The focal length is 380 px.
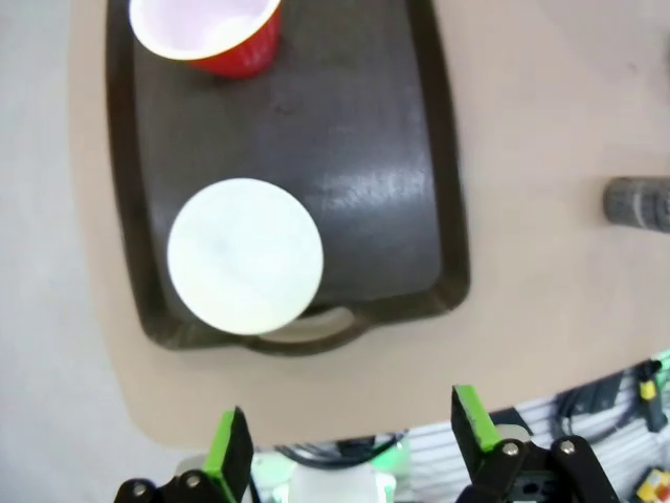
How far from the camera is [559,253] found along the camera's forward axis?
34.9 cm

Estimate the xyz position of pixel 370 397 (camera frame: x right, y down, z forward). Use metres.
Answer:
(0.042, 0.133, 0.349)

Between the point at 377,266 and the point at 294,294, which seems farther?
the point at 377,266

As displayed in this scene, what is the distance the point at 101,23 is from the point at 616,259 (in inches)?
23.79

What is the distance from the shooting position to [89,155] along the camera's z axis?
28.3cm

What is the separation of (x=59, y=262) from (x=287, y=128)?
288 millimetres

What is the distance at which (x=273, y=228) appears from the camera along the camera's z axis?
244 millimetres

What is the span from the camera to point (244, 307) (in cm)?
25.8

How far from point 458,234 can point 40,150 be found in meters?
0.419

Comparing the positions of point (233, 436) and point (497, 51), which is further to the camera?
point (497, 51)

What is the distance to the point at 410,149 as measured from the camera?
30.2 centimetres

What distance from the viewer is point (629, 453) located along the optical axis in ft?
1.724

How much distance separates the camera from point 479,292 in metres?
0.343

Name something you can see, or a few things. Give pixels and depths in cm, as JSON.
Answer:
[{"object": "white bowl", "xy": [246, 258], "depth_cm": 25.5}]

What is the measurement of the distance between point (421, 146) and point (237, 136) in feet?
0.501

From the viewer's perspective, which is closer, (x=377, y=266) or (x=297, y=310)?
(x=297, y=310)

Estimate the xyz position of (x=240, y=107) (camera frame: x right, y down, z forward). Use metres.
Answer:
(-0.069, -0.122, 0.283)

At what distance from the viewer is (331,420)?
1.139ft
